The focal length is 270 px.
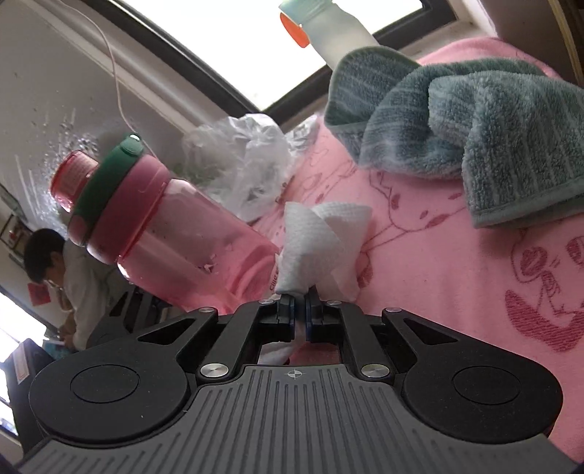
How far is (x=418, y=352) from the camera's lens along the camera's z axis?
0.063 m

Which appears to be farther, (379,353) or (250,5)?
(250,5)

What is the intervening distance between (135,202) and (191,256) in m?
0.045

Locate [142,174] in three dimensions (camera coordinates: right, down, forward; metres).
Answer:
(-0.083, -0.034, 0.126)

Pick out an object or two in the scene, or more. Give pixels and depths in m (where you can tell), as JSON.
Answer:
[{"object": "pink cloth", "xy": [457, 273]}, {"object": "soft paper towel", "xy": [314, 241], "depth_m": 0.120}]

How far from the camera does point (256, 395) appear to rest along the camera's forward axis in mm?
50

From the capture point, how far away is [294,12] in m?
0.215

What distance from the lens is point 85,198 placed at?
0.110m

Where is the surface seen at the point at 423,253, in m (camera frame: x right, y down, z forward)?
(0.072, 0.009, 0.145)

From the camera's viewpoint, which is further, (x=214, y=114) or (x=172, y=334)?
(x=214, y=114)

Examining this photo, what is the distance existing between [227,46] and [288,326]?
0.602 meters

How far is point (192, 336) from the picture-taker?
0.071m

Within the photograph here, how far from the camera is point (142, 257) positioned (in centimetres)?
13.6

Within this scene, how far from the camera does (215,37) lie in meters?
0.456

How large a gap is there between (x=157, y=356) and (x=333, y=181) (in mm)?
229

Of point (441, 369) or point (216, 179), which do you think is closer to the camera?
point (441, 369)

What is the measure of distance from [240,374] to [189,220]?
4.25 inches

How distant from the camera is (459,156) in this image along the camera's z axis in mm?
136
